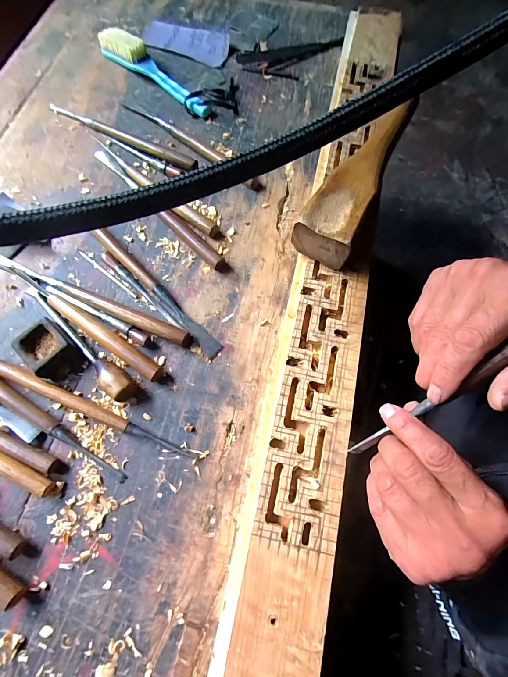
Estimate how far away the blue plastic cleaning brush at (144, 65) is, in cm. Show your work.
Edges: (98, 34), (211, 109)
Physical size across the line of sight ≈ 20.3 cm
Size in the image = sqrt((211 - 98)^2 + (109 - 34)^2) = 136 px
Focal length ≈ 320 px
Distance from the camera = focal length * physical size / size in the image = 320 * 20.3 / 136 = 47.8 cm
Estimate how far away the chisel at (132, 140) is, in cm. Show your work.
Edges: (51, 104), (197, 168)
Physical size across the line of sight ≈ 22.5 cm
Size in the image = sqrt((197 - 51)^2 + (168 - 104)^2) = 159 px
Distance from the camera = focal length * physical size / size in the image = 320 * 22.5 / 159 = 45.3 cm
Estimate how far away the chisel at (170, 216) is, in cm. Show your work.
Edges: (101, 149), (228, 271)
Physical size across the line of sight ≈ 22.6 cm
Size in the image = sqrt((228 - 101)^2 + (271 - 149)^2) = 176 px
Distance from the camera = focal length * physical size / size in the image = 320 * 22.6 / 176 = 41.1 cm
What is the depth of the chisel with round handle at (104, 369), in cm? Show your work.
Edges: (33, 294), (136, 397)
Physical size across the line of sight ≈ 15.8 cm
Size in the image = sqrt((136 - 33)^2 + (397 - 294)^2) = 146 px
Distance from the camera = focal length * physical size / size in the image = 320 * 15.8 / 146 = 34.6 cm
